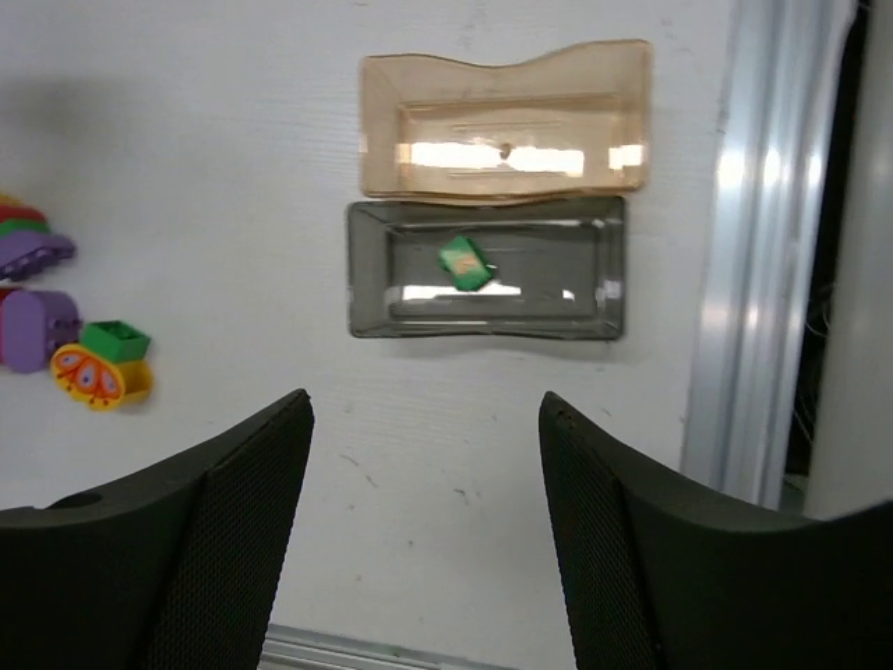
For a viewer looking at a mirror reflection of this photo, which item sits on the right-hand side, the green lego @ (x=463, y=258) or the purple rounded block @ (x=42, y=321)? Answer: the purple rounded block
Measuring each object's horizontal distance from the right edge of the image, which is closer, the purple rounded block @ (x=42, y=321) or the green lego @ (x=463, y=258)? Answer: the green lego
